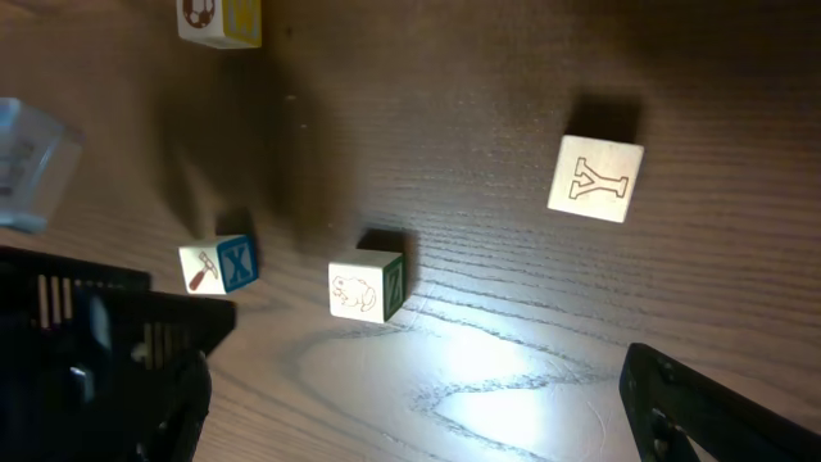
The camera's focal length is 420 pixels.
Sideways bump of the hammer block near (218,267) with the gripper: leading edge is right or left, camera view?
Answer: left
When pixel columns are numbered from the right, which object has the smaller column index, the hammer block near (218,267) or the frog-marked block near (366,289)?
Answer: the frog-marked block
